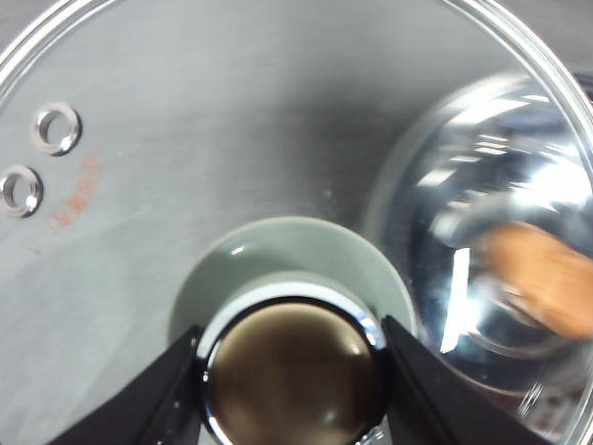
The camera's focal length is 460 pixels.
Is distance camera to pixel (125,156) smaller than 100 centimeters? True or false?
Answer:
true
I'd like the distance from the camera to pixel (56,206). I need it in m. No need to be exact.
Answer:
about 0.47 meters
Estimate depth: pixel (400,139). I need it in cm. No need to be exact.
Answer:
about 45 centimeters
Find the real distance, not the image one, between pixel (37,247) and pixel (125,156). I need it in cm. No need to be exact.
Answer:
about 12 centimeters
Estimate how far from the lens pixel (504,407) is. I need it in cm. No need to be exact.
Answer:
about 33 centimeters
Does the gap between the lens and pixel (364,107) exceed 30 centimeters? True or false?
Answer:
true
